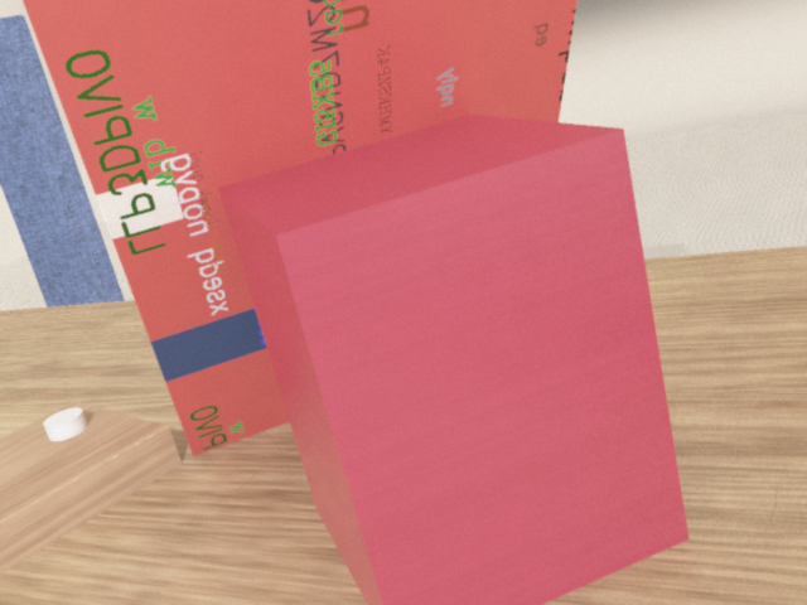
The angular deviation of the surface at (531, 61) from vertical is 34°.
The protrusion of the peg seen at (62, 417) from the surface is 7 millimeters.
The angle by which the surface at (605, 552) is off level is 90°.
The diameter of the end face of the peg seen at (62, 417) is 17 millimeters.
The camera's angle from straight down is 72°.
